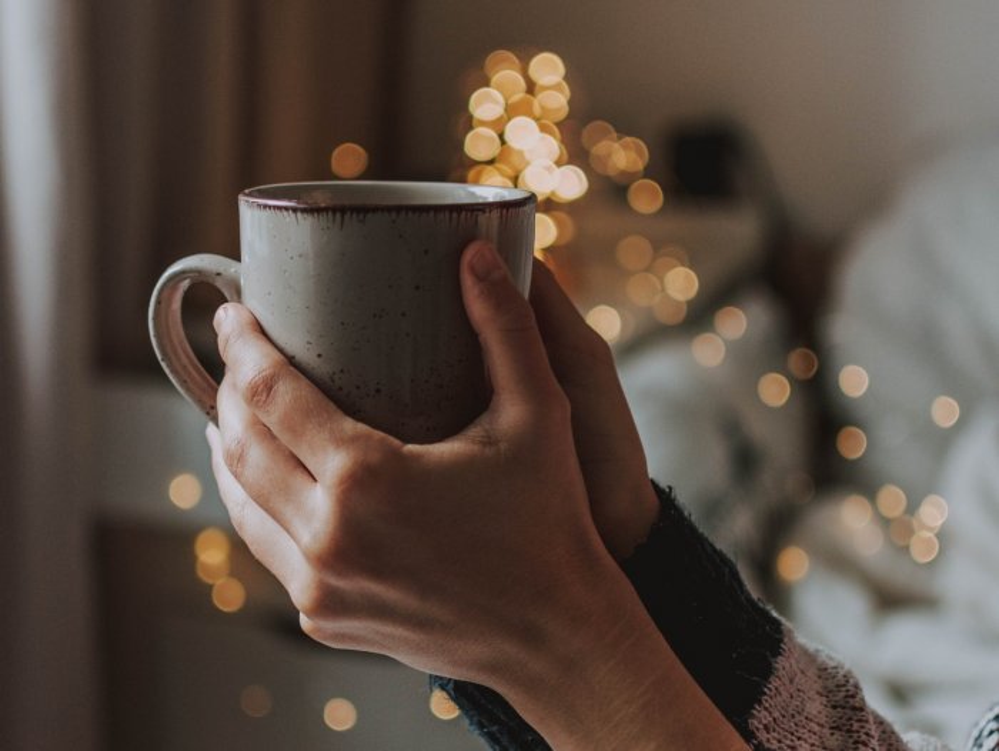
Input: Longest side of the dark purple mug rim at pixel (387, 206) — how long? Write numbers in words.
Output: Nine centimetres
Input: Measure the mug at pixel (360, 296) for me, longest side. Write numbers in words.
Output: Eleven centimetres
